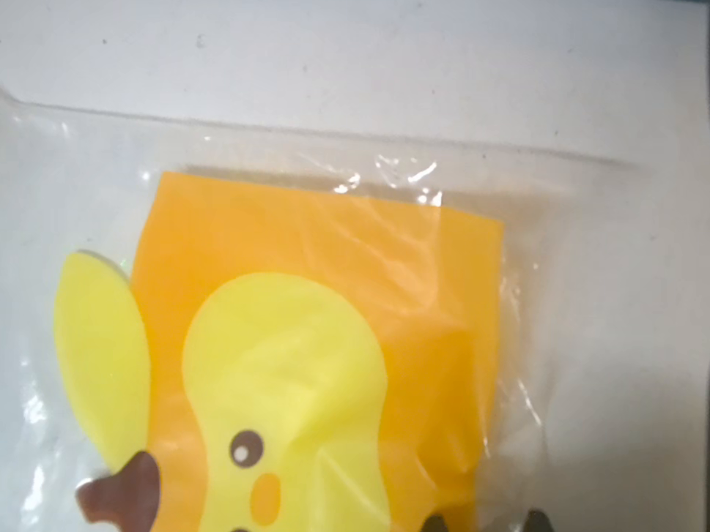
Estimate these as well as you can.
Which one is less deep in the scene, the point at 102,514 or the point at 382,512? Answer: point at 382,512
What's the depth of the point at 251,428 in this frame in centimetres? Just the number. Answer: 11.6
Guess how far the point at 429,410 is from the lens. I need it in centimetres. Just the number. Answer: 10.0
